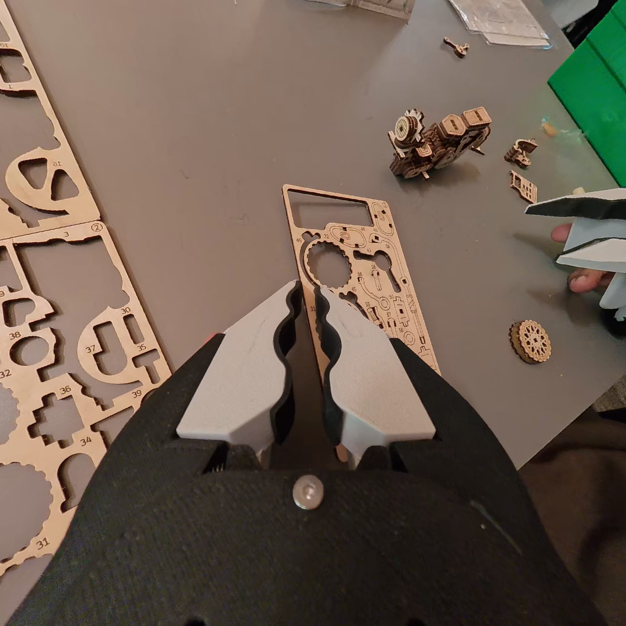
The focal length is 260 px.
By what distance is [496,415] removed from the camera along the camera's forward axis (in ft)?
0.613

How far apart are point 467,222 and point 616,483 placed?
0.221m

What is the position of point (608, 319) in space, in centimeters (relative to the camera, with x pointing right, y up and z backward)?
(29.7, -0.6, -26.4)

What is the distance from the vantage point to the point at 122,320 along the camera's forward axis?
12.8 cm

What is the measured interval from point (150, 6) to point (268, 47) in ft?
0.285

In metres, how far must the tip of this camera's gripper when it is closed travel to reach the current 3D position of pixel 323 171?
0.106

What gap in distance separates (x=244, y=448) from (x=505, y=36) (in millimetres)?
631

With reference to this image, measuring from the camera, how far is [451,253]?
0.725 feet

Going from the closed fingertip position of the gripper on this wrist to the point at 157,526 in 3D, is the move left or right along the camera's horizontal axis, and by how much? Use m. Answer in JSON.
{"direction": "left", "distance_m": 0.027}

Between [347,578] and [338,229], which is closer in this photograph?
[347,578]

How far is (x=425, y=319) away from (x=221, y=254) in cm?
14.7

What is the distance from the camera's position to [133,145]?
0.159 meters

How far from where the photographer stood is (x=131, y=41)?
0.179 metres

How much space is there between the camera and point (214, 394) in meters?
0.074

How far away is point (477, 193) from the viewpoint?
0.844ft

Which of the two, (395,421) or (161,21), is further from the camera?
(161,21)

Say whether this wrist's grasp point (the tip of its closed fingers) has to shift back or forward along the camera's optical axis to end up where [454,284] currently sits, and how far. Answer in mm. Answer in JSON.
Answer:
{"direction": "forward", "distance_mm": 59}

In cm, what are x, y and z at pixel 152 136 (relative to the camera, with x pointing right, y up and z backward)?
(-10.1, 11.0, -16.4)

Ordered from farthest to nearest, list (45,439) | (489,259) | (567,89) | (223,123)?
(567,89), (489,259), (223,123), (45,439)

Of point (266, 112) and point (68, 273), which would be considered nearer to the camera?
point (68, 273)

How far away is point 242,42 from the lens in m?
0.213

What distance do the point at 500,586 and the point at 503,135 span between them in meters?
0.414

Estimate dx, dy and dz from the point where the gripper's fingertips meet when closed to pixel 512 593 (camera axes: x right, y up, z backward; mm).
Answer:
(30, -56, 113)

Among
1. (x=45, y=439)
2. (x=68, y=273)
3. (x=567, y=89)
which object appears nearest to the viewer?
(x=45, y=439)

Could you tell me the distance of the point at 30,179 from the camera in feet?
0.442

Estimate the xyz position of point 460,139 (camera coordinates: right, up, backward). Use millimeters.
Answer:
(118, 139, -210)

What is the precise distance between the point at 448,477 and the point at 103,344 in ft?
0.482
